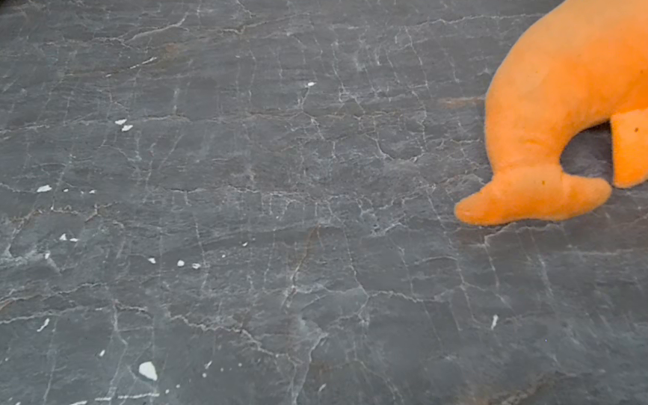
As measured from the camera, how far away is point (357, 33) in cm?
34.0

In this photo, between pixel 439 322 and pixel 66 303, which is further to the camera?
pixel 66 303

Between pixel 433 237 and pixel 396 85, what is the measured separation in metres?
0.11

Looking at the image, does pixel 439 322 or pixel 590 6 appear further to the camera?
pixel 590 6

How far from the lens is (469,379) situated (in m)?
0.18

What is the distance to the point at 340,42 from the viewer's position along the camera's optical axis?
1.100ft

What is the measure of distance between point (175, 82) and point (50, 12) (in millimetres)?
146

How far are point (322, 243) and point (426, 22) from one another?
0.19 m

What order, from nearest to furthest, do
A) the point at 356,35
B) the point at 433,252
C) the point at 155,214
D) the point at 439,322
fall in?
the point at 439,322 < the point at 433,252 < the point at 155,214 < the point at 356,35

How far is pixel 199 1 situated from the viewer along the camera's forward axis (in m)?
0.39

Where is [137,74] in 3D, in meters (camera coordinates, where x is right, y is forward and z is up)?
(-0.115, 0.331, 0.075)

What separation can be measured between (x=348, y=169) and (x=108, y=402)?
0.452 feet

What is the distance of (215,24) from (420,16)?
0.474ft

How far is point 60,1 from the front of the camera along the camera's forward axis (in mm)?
407

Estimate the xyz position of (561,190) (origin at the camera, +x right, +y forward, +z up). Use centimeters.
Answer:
(10.4, 20.9, 0.5)

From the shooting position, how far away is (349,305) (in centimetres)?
20.6

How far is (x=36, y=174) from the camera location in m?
0.28

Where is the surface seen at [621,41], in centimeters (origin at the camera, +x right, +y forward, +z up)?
(13.3, 21.0, 6.7)

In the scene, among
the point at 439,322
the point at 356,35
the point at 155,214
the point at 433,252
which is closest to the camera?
the point at 439,322

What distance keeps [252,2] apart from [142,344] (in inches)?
10.18

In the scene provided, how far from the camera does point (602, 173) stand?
230 millimetres

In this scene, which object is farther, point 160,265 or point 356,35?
point 356,35

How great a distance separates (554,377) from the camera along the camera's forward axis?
0.18m
